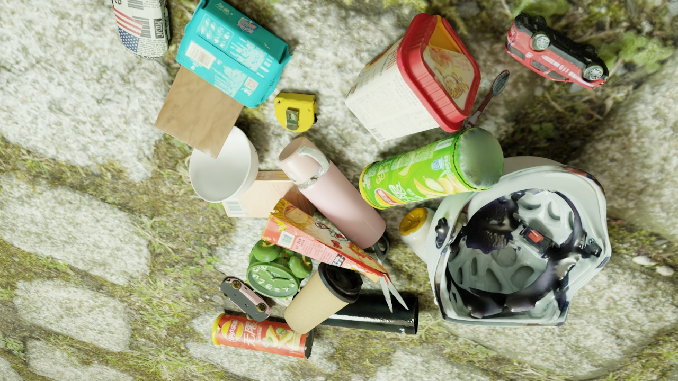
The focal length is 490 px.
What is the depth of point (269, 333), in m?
1.042
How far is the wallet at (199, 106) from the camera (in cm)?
68.6
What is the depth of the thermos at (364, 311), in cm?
95.2
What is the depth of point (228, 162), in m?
0.707
